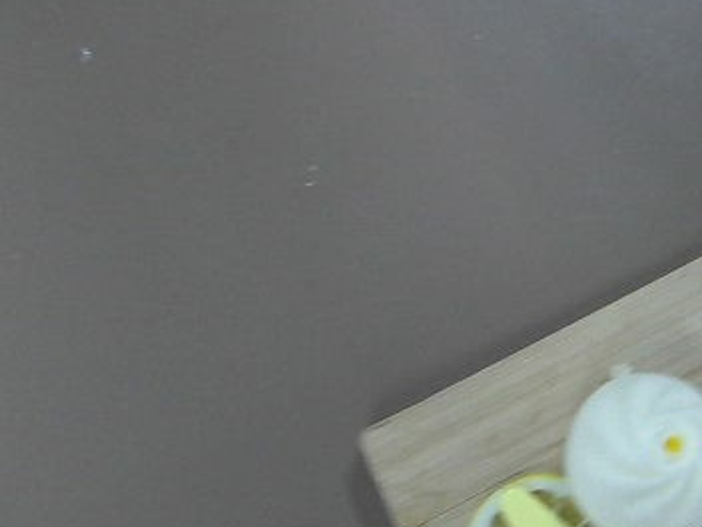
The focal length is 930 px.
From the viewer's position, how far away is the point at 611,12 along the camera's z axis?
423mm

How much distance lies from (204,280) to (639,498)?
194 millimetres

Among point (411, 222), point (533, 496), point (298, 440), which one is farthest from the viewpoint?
point (411, 222)

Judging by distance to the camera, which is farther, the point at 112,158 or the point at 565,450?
the point at 112,158

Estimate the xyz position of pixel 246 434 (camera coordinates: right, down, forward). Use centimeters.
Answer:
(-4.1, 6.7, 37.4)

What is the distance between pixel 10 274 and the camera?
402 millimetres

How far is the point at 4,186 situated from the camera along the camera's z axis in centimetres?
41.5

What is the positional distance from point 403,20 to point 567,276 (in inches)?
5.63

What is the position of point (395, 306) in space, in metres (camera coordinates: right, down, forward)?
(0.019, 0.018, 0.386)

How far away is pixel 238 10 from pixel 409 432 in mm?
214

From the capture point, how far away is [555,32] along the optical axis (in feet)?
1.383

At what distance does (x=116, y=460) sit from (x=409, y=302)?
13.1 cm

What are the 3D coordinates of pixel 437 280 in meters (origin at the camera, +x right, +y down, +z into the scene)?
(0.036, 0.007, 0.388)

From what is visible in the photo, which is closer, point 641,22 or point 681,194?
point 681,194

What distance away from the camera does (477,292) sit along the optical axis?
1.263 ft

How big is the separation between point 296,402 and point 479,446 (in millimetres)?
76

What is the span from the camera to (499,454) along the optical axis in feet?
1.143

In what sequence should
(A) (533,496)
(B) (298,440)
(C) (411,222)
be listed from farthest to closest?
(C) (411,222) → (B) (298,440) → (A) (533,496)

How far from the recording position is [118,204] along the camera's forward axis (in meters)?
0.409

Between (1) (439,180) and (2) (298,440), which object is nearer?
(2) (298,440)

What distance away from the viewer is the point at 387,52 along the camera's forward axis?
0.424 meters

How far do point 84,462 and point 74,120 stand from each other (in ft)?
0.495

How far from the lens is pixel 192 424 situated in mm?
377
